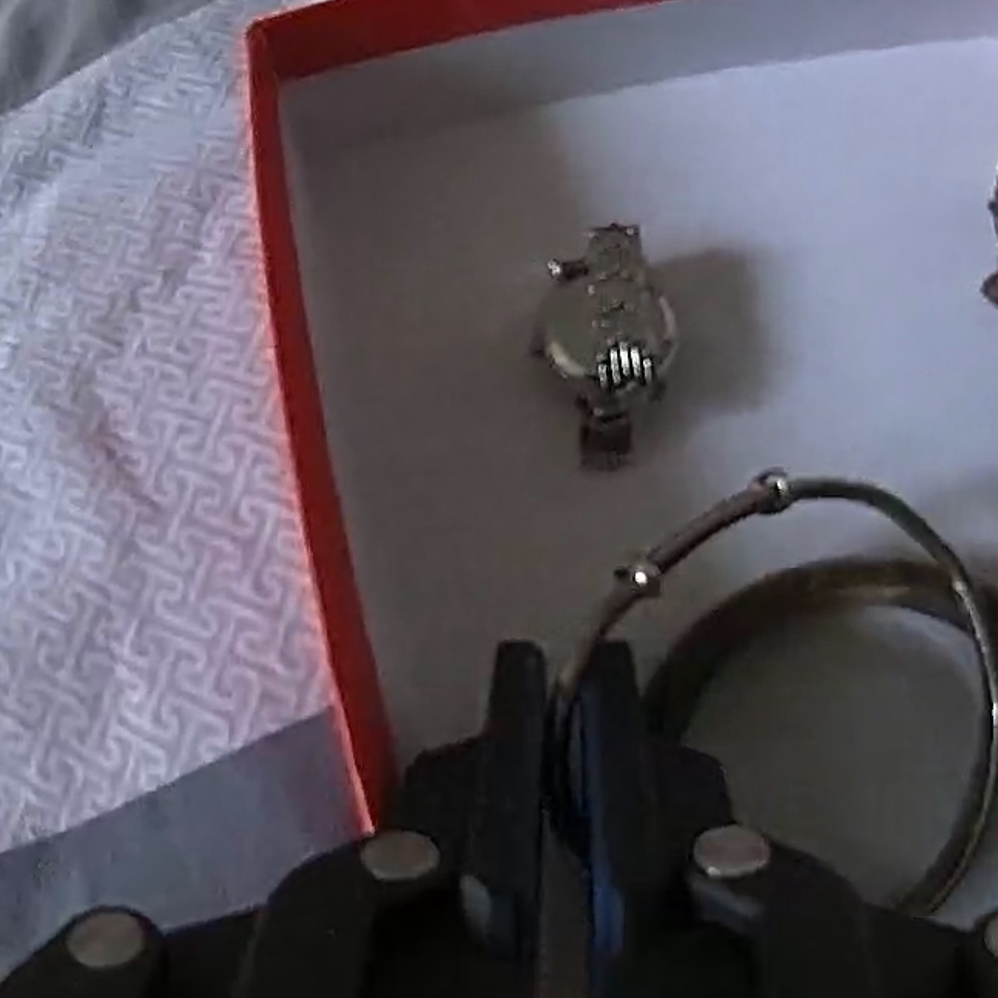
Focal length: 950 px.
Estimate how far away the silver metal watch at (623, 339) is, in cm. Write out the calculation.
True size ≈ 2.2 cm
Opposite edges: (551, 370), (674, 318)
Apparent size = √((674 - 551)² + (370 - 318)²) = 134 px
Depth = focal length · true size / apparent size = 950 · 2.2 / 134 = 15.6 cm
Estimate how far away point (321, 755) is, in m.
0.131
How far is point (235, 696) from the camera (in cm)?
13.5
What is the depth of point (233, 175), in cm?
19.1
